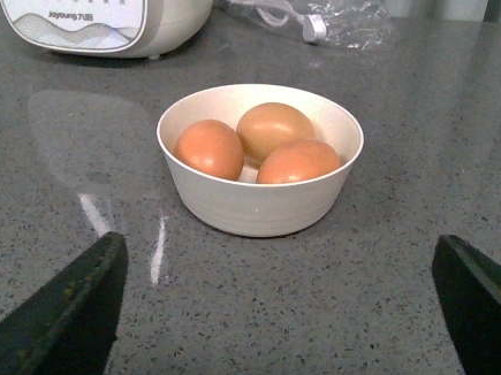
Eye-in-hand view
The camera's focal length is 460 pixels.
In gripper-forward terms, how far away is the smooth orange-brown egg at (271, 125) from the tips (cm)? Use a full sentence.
The approach depth from the fingertips to the smooth orange-brown egg at (271, 125) is about 17.3 centimeters.
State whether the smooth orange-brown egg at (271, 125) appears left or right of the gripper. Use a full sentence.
The side of the gripper that the smooth orange-brown egg at (271, 125) is on is the right.
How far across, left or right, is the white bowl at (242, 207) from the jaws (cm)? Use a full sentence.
Lining my fingers up with the white bowl at (242, 207) takes a sideways move of 0.4 centimeters to the left.
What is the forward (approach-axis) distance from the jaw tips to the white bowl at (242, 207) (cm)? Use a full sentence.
For the fingertips to be even with the white bowl at (242, 207), the arm must advance 10.6 centimeters.
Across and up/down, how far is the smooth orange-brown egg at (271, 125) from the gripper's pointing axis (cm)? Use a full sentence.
The sideways and vertical offset from the gripper's axis to the smooth orange-brown egg at (271, 125) is 1.4 centimeters to the right and 6.1 centimeters down.
